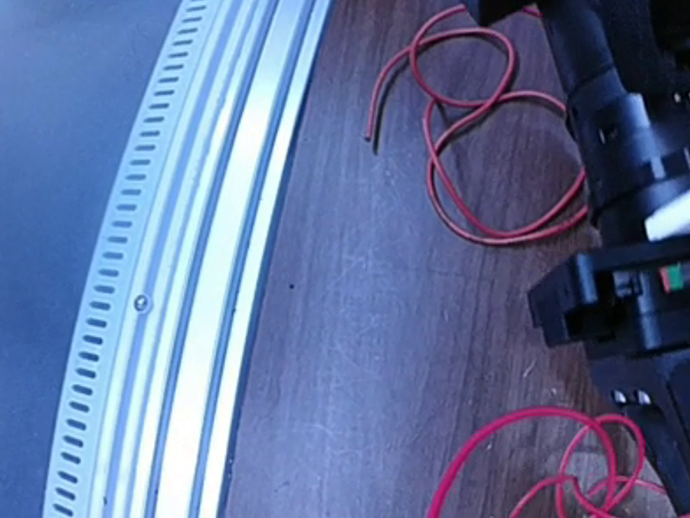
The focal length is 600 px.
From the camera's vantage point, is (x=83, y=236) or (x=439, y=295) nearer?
(x=439, y=295)

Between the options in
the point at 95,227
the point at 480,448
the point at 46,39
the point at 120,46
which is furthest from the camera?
the point at 46,39

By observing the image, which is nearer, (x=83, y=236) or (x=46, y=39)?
(x=83, y=236)

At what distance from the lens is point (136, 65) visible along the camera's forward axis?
1.385 feet

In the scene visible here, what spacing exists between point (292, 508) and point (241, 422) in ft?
0.177

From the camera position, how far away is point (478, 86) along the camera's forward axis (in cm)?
33.3

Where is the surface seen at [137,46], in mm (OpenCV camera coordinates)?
(-165, -164, 429)

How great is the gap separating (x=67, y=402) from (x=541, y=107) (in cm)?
34.0

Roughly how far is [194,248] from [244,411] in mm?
104

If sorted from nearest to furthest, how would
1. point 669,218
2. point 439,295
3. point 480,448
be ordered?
point 669,218 < point 480,448 < point 439,295

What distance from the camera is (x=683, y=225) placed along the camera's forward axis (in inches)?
4.95

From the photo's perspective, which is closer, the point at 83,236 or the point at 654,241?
the point at 654,241

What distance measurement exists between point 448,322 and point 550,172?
0.098 m

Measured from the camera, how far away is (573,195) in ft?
0.972

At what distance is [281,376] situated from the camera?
1.028 ft

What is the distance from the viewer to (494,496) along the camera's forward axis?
263 millimetres

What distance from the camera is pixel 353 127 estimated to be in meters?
0.348

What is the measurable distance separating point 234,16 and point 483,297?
0.894ft

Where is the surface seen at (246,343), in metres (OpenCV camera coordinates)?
(-0.055, 0.046, 0.325)

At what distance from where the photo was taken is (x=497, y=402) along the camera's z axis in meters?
0.277

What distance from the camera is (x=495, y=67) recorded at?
334 millimetres

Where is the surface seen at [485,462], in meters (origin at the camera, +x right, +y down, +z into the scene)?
(0.066, 0.098, 0.270)

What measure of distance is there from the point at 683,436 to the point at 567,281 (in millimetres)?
52
